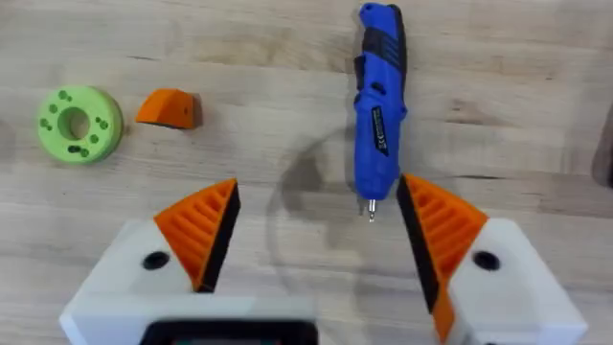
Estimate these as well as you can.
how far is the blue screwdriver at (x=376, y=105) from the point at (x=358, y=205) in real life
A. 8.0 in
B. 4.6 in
B. 4.6 in
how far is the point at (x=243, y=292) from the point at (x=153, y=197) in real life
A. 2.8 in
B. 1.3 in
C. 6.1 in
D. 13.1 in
C. 6.1 in
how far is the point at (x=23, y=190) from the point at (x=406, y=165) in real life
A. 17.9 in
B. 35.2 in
A. 17.9 in
